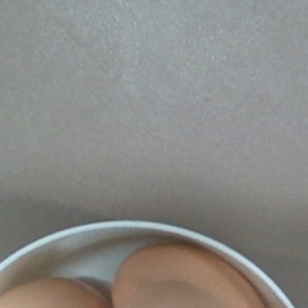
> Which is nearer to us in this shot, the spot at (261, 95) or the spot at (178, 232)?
The spot at (178, 232)
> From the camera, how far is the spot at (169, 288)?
Approx. 157 millimetres
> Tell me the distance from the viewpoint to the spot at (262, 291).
Approx. 182 millimetres
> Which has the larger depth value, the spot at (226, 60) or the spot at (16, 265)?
The spot at (226, 60)
